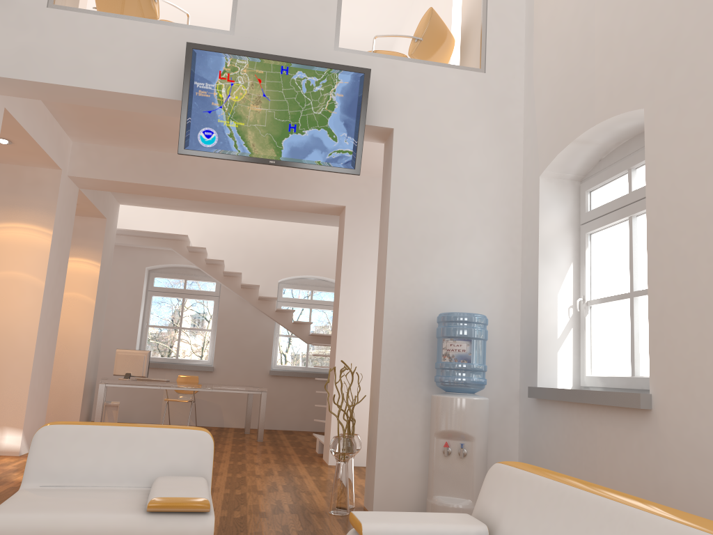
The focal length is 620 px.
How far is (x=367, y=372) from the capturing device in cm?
712

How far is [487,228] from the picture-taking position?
16.5 ft

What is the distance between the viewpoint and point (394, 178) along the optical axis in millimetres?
4948

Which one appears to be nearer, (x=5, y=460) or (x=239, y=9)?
(x=239, y=9)

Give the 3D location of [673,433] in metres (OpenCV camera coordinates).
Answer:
(1.58, 0.83, 3.08)

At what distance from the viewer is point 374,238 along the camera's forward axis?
7395mm

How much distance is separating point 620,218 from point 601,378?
1.12m

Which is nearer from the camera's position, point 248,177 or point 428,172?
point 428,172

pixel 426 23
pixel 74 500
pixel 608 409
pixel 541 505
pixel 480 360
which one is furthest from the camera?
pixel 426 23

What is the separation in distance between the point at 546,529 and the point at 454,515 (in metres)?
0.54

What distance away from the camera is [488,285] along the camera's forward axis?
4.94 metres

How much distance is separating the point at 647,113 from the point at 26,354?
603 cm

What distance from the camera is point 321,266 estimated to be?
1125cm

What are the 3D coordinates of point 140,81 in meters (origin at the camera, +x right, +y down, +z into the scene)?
(-1.65, -1.42, 4.71)

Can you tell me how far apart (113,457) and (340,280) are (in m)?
4.33

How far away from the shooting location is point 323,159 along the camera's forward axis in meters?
4.78

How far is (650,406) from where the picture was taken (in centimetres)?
326

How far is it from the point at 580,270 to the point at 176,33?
3640mm

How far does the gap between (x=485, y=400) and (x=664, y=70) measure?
2.38 metres

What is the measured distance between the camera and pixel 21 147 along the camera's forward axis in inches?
238

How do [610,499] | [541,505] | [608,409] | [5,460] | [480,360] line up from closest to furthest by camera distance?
[610,499]
[541,505]
[608,409]
[480,360]
[5,460]

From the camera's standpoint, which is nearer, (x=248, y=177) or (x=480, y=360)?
(x=480, y=360)

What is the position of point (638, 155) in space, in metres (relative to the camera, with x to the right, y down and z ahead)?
(1.89, -0.75, 4.13)
